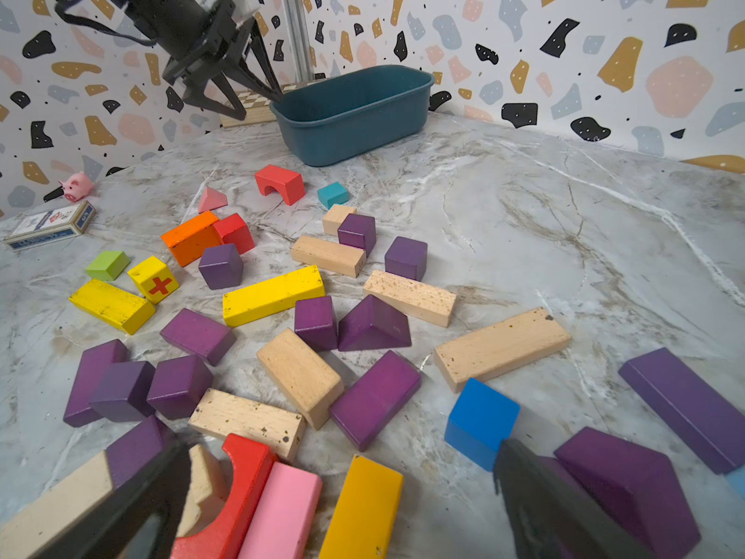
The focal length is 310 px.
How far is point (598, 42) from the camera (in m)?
0.397
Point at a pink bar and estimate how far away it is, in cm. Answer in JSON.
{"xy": [286, 507], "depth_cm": 16.6}
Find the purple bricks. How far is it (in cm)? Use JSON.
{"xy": [199, 334], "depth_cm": 26.1}
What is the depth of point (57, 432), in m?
0.232
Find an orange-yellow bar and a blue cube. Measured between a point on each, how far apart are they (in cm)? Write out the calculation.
Orange-yellow bar: at (363, 507), depth ≈ 16.3 cm
Blue cube: at (482, 420), depth ≈ 17.1 cm
Difference in the image plane ≈ 7.6 cm
Depth difference = 17.1 − 16.3 = 0.8 cm
Distance = √(difference in the image plane² + depth difference²) = √(7.6² + 0.8²) = 7.6 cm
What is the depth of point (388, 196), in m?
0.391
